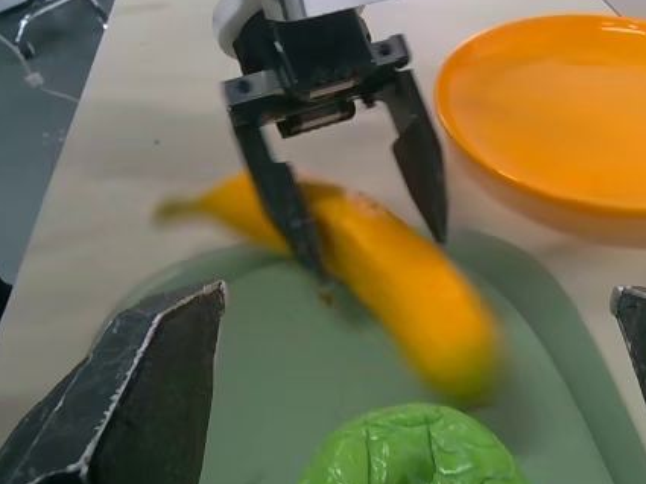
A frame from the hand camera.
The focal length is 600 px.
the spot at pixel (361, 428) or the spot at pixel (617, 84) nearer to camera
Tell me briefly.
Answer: The spot at pixel (361, 428), it seems.
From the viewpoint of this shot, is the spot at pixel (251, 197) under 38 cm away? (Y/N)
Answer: Y
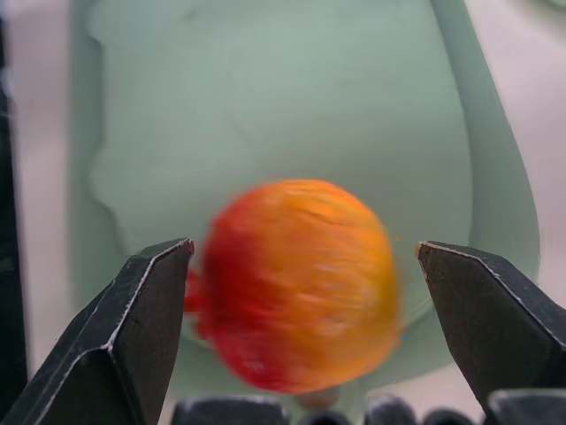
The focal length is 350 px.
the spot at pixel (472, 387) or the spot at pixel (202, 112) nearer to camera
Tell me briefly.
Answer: The spot at pixel (472, 387), it seems.
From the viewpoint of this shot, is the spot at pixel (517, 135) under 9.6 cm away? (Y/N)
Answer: N
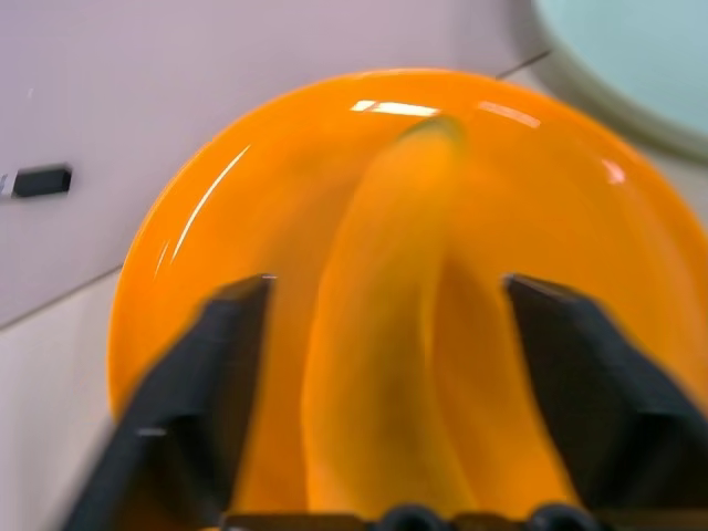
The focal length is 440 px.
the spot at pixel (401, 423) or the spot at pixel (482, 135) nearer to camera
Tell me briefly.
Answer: The spot at pixel (401, 423), it seems.
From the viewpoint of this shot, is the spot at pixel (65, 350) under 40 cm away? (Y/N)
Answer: Y
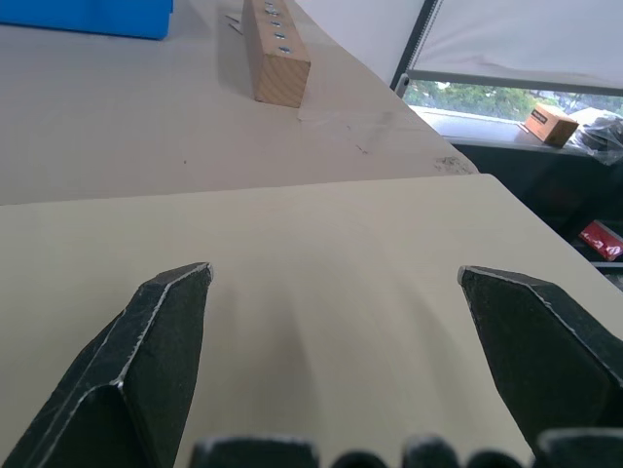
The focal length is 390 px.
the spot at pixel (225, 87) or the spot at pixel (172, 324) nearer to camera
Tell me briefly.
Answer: The spot at pixel (172, 324), it seems.
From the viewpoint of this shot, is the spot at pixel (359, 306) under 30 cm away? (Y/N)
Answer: Y
